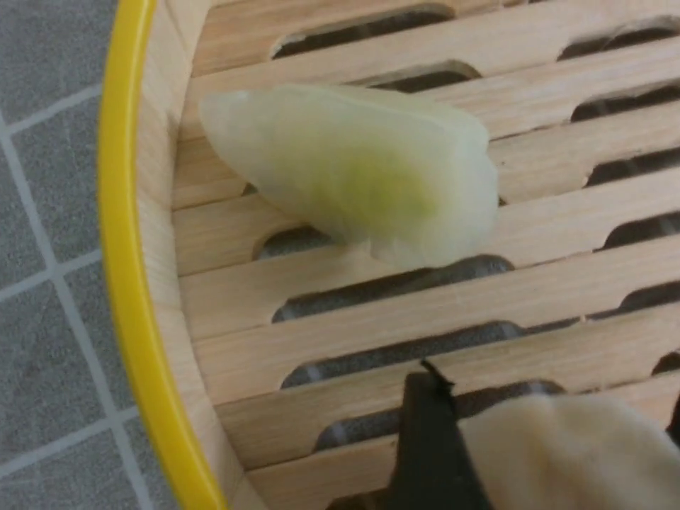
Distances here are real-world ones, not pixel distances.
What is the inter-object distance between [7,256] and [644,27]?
16.5 centimetres

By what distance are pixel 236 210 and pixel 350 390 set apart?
0.047 m

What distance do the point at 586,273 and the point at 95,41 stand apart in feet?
0.447

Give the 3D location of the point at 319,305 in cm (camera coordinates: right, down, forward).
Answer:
(-0.4, 1.1, 14.1)

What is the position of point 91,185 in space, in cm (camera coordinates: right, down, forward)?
(-6.4, -1.8, 16.3)

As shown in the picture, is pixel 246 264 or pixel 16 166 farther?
pixel 16 166

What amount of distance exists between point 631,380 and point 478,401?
0.033 meters

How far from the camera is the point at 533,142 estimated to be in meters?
0.147

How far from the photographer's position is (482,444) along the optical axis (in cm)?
13.9

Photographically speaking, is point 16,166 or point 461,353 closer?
point 461,353

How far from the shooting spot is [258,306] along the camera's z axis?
140mm

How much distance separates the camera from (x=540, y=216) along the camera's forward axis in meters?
0.145

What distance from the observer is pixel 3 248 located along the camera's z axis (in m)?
0.159

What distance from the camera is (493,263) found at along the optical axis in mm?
145

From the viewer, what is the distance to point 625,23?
0.500 ft

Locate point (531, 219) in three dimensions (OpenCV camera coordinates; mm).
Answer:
(43, -8, 145)

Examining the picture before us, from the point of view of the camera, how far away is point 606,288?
0.143m

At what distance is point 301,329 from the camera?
0.140m

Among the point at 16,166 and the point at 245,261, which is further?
the point at 16,166

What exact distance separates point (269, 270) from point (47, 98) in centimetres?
8.0

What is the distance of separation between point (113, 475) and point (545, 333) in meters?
0.106
